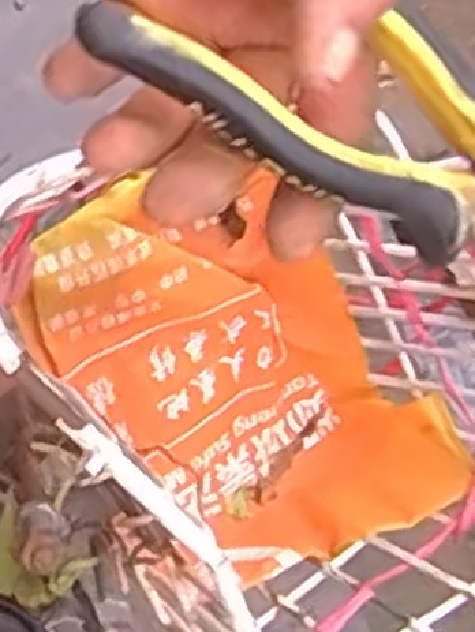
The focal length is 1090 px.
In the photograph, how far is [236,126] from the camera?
29.7cm

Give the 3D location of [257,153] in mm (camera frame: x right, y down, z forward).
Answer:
(5, -45, 303)

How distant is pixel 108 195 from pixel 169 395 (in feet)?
0.463

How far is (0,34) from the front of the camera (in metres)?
1.426

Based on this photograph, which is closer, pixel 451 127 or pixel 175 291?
pixel 451 127

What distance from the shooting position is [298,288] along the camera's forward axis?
0.661 m

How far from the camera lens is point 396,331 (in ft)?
2.161

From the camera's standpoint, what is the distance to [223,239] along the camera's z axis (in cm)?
63.9

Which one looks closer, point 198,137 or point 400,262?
point 198,137

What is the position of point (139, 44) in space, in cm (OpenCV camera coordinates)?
(-2.5, -7.0, 28.1)

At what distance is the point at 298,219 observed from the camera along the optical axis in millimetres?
317

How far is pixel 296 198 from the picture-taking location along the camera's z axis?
316 mm

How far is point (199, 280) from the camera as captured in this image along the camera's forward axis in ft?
2.052

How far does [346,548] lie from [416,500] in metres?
0.053

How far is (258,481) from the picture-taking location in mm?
715

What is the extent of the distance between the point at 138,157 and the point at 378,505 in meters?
0.426

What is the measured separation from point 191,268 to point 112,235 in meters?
0.060

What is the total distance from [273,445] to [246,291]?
0.125 meters

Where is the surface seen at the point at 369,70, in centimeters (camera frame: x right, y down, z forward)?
(3.9, -7.3, 32.7)

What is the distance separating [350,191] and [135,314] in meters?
0.318
